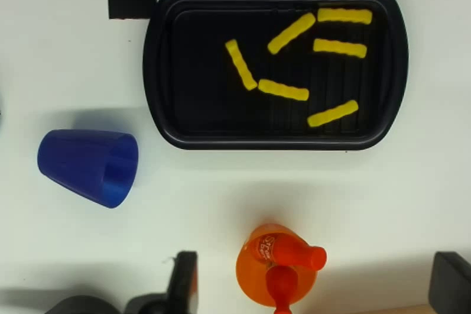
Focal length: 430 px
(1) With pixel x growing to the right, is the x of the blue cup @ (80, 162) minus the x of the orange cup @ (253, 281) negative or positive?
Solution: Negative
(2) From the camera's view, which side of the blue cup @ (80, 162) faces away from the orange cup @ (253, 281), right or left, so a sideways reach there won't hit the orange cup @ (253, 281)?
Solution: Left
